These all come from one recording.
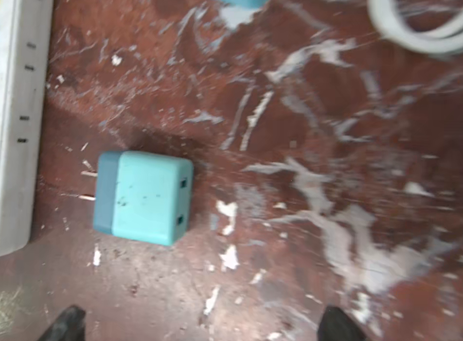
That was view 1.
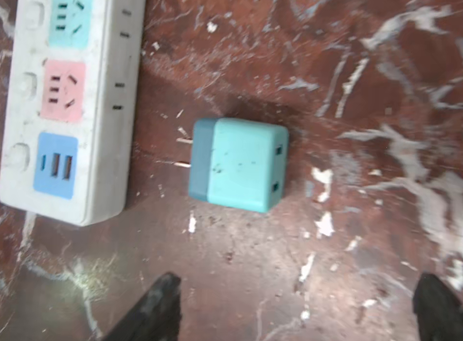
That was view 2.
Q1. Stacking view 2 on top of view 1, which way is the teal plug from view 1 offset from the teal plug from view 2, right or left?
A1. Left.

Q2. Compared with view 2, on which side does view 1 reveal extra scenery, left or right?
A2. Right.

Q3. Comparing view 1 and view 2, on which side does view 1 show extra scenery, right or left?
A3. Right.

